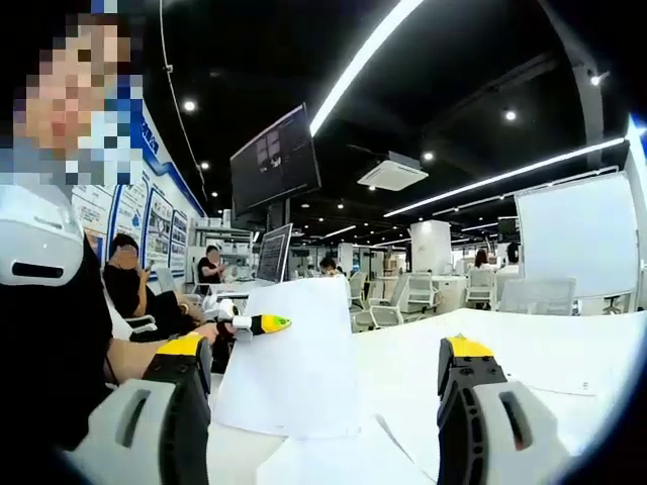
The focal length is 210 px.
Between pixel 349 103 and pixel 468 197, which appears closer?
pixel 349 103

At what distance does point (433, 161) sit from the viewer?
3196mm

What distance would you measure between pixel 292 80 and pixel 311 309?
96.01 inches

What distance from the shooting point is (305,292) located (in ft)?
1.323

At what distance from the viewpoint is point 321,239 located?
5146 mm

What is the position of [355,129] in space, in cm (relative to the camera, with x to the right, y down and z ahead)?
(44.6, -164.4, 268.5)

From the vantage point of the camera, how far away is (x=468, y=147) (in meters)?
2.585

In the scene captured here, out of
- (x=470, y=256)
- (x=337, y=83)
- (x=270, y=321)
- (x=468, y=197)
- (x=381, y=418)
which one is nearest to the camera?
(x=381, y=418)

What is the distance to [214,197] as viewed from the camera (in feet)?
15.801

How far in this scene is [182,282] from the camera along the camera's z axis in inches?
135.19

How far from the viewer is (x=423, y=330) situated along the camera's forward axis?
0.645 m

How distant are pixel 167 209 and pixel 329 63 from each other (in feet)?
9.745

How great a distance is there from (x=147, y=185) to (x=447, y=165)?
15.257 ft

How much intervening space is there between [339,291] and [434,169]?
3948 millimetres

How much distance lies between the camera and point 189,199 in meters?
3.691

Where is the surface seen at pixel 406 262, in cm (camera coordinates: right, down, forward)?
(218.6, 44.2, 530.8)

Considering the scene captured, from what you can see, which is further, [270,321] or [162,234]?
[162,234]
